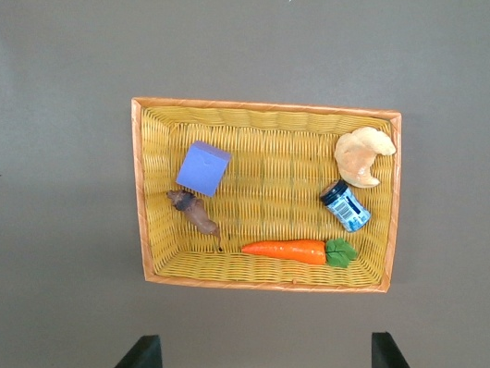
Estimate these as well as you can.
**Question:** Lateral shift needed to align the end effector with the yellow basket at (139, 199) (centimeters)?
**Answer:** left by 21.4 centimeters

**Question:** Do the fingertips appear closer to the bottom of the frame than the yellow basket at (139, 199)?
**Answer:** yes

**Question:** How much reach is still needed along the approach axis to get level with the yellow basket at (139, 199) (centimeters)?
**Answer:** 38.0 centimeters

